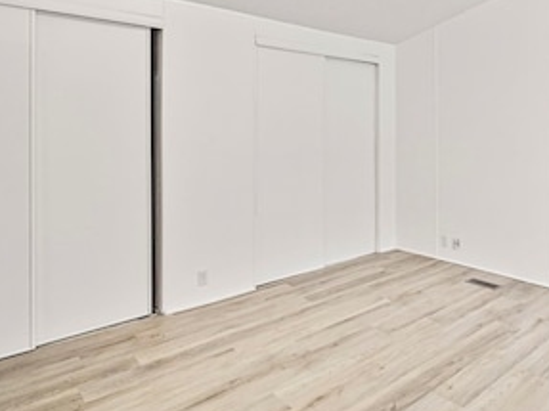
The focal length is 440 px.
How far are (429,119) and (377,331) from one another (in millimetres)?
2362

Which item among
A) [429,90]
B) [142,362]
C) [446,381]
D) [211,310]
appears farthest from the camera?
[429,90]

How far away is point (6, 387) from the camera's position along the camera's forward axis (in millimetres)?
2781

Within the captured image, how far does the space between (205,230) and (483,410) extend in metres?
2.28

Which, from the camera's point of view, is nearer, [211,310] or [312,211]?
[211,310]

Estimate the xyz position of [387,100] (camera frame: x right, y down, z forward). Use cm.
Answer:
(129, -120, 463)

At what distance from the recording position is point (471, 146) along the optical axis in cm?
391

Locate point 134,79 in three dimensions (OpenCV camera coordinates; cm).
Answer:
(-94, -94, 328)

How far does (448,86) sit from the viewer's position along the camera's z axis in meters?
4.04

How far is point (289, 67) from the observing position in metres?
3.94

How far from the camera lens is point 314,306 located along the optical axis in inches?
137

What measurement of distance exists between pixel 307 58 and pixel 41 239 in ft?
8.24

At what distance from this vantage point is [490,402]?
2150 mm

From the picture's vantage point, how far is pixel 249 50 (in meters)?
3.60

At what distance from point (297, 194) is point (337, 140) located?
0.74m

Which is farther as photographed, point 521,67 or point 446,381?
point 521,67

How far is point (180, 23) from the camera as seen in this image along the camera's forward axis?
328cm

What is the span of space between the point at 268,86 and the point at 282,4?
72 centimetres

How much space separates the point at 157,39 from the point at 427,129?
2.69 m

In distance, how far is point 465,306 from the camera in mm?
3245

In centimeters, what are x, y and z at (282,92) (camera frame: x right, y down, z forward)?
(11, -105, 394)

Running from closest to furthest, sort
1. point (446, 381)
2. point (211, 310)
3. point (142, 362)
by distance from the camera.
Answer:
point (446, 381)
point (142, 362)
point (211, 310)
